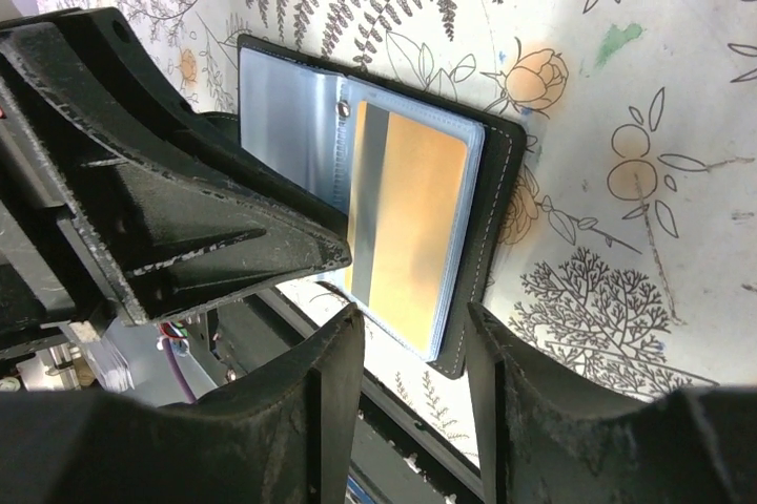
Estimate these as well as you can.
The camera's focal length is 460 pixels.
Which side edge, right or left, could the flowery table cover near (673, 275) reach only after the longer sideways trip?
Left.
Would tapping the flowery table cover near (673, 275) from the left move it closer to the middle of the image?
No.
